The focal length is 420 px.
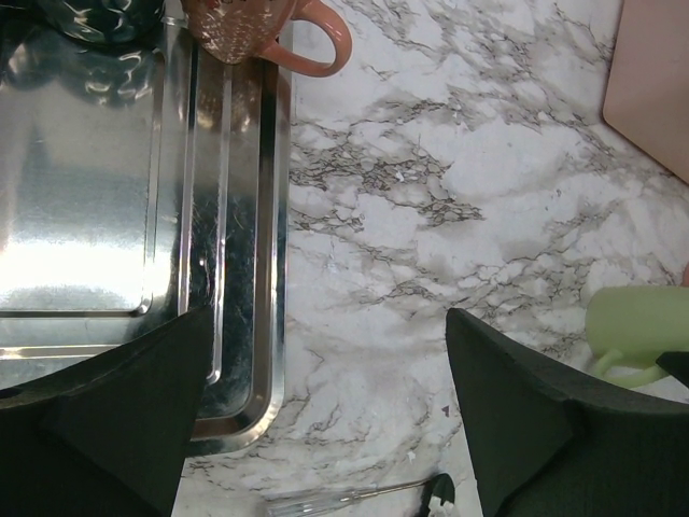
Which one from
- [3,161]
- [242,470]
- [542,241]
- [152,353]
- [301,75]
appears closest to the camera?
[152,353]

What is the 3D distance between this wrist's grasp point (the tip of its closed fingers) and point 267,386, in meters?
0.157

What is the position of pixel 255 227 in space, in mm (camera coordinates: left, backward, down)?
(64, -293, -25)

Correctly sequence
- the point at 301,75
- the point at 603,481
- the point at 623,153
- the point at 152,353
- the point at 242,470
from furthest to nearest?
the point at 623,153, the point at 301,75, the point at 242,470, the point at 152,353, the point at 603,481

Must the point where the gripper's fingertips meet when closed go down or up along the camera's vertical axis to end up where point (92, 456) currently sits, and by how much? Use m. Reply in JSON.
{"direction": "down", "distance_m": 0.017}

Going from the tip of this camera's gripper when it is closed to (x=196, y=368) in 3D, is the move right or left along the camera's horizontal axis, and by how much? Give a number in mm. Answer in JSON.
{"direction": "left", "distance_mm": 41}

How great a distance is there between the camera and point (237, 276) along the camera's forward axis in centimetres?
28.6

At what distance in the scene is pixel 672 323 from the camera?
35.7 centimetres

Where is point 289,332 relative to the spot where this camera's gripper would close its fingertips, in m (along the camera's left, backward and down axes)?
(0.035, -0.151, 0.030)

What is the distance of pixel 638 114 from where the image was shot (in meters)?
0.426

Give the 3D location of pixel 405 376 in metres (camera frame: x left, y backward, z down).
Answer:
(-0.045, -0.334, 0.089)

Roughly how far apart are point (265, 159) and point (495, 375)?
0.793 feet

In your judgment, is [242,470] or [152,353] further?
[242,470]

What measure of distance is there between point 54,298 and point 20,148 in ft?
0.295

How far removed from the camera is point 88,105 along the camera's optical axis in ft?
0.850

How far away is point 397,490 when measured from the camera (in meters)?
0.323

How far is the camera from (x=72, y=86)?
0.256 m

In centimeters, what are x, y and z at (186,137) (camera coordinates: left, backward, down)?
(10.8, -28.1, -8.5)

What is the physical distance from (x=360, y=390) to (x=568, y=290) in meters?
0.243

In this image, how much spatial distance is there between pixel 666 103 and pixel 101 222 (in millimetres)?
492

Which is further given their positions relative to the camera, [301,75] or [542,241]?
[542,241]

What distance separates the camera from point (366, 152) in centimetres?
33.7

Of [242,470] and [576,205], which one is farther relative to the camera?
[576,205]

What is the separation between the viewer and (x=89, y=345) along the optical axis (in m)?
0.249

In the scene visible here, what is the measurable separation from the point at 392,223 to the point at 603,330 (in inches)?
9.60

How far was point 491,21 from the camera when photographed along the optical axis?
406mm

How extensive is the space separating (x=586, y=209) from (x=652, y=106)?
113 millimetres
